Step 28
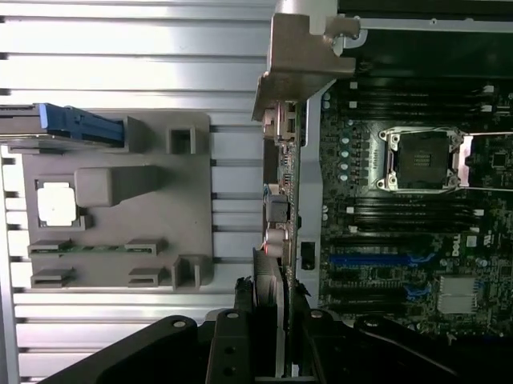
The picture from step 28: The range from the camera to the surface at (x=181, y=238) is 38 centimeters.
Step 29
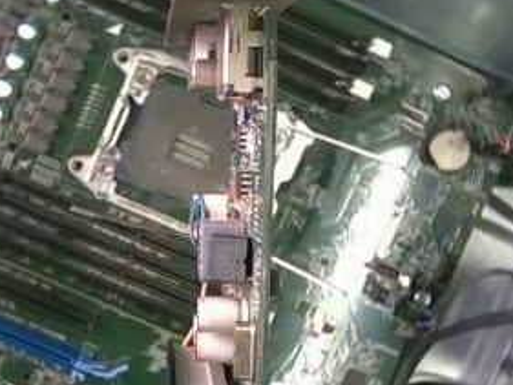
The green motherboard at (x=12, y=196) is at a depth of 33 centimeters.
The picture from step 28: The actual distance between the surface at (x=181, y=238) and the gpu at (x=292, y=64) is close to 32 centimeters.
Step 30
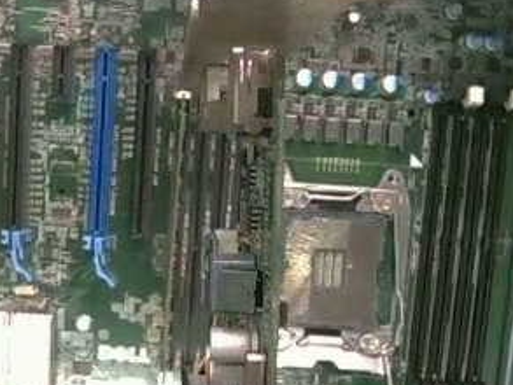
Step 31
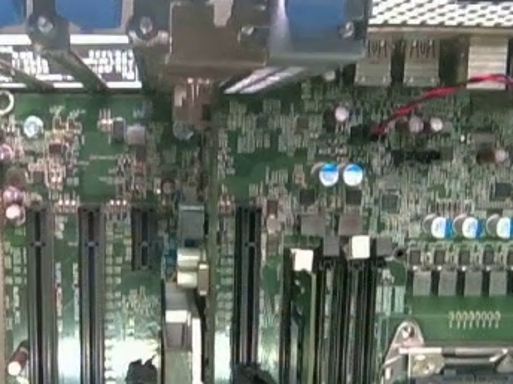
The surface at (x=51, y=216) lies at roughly 22 centimeters from the camera.
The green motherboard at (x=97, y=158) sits 22 centimeters from the camera.
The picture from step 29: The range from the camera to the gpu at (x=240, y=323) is 13 centimeters.
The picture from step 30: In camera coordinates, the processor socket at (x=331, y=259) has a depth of 35 centimeters.
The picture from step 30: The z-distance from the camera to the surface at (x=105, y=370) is 34 centimeters.
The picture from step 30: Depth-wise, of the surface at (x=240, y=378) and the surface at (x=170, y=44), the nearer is the surface at (x=240, y=378).
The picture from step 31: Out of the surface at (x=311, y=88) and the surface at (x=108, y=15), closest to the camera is the surface at (x=108, y=15).
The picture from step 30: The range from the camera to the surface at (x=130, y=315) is 34 centimeters.
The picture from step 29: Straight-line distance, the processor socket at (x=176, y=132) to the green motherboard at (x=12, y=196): 8 centimeters.
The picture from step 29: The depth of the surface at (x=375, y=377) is 36 centimeters.
